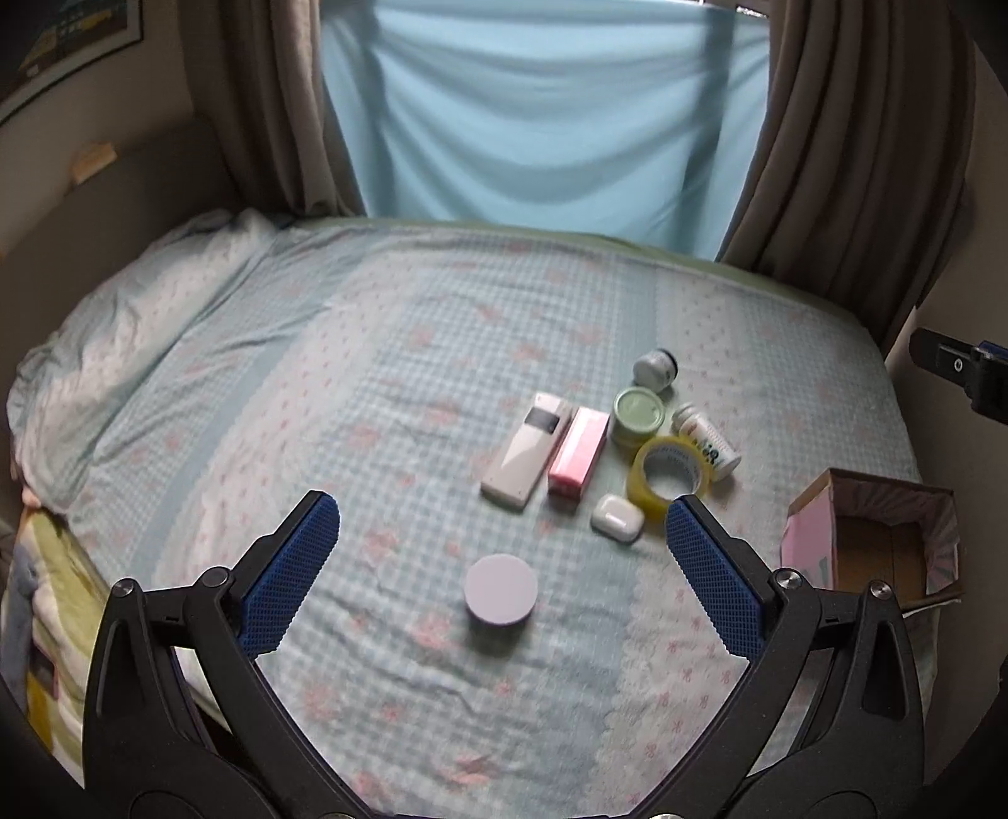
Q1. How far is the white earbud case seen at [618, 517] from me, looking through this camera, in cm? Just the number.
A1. 40.1

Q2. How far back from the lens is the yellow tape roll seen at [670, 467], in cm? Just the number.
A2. 45.5

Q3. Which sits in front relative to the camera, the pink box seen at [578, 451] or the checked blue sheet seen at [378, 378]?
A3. pink box

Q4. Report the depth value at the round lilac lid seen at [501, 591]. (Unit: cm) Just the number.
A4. 32.5

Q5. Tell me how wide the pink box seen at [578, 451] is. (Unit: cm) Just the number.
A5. 4.3

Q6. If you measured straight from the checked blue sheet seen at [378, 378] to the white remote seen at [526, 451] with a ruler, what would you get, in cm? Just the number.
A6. 24.9

